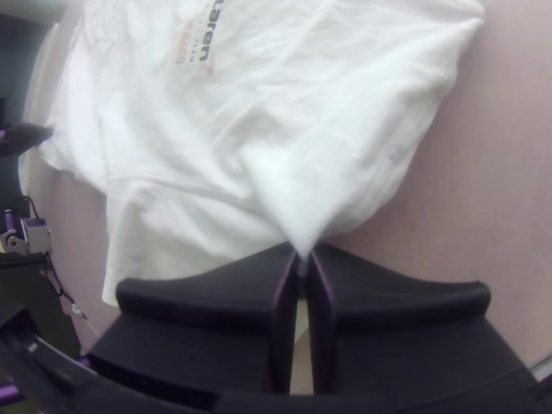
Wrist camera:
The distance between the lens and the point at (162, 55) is 6.3 inches.
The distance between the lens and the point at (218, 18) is 5.2 inches.
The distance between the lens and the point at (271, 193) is 4.5 inches.
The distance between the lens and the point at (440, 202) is 4.5 inches.
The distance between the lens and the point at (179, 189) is 5.7 inches.
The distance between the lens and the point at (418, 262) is 4.8 inches.
